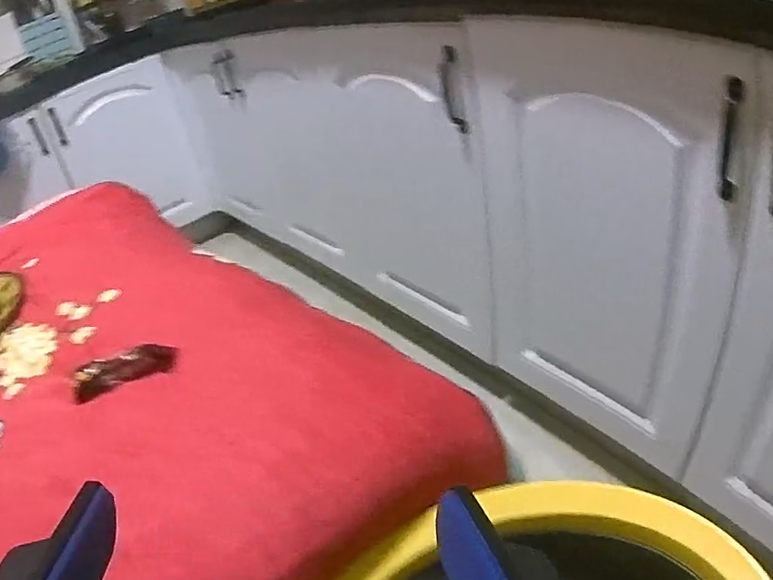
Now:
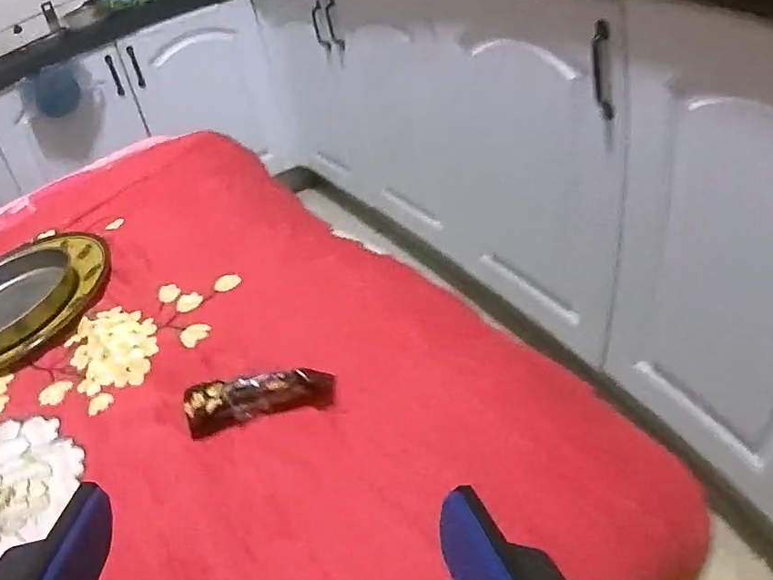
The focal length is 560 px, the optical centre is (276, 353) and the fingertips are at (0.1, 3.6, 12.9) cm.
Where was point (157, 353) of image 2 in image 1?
[56, 351]
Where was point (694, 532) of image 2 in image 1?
[466, 431]
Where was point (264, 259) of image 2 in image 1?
[140, 275]
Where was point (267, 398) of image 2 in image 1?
[128, 368]
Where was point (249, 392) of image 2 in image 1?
[114, 364]
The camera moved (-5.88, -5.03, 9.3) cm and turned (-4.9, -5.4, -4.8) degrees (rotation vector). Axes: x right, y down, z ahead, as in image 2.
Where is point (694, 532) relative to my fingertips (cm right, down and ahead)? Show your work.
In image 1: (466, 431)
Lens distortion: too large to triangulate
Depth by eye ≈ 19.1 cm
Right of the camera ≈ 18.9 cm
Down from the camera ≈ 8.1 cm
Offset = (right, down, depth) - fingertips = (18.9, 8.1, 19.1) - (0.1, 3.6, 12.9) = (18.8, 4.5, 6.2) cm
Between the fingers? no
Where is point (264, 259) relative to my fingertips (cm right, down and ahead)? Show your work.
In image 1: (140, 275)
Lens distortion: too large to triangulate
Depth by eye ≈ 37.3 cm
Right of the camera = (x - centre x) · depth / focal length = (264 - 276) · 37.3 / 560 = -0.8 cm
Down from the camera = (y - centre y) · depth / focal length = (259 - 353) · 37.3 / 560 = -6.3 cm
Offset = (right, down, depth) - fingertips = (-0.8, -6.3, 37.3) - (0.1, 3.6, 12.9) = (-0.9, -9.9, 24.4) cm
Between the fingers? no
